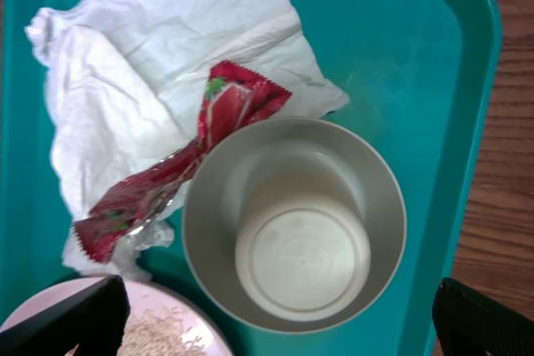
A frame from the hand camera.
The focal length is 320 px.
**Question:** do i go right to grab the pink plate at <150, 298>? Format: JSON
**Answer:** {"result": false}

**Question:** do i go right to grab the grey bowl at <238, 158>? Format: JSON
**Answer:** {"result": false}

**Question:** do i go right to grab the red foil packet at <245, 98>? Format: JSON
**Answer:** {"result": false}

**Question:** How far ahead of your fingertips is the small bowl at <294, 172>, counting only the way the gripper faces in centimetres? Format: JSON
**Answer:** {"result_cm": 8.2}

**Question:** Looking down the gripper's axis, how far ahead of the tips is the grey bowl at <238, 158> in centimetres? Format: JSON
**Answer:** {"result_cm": 10.3}

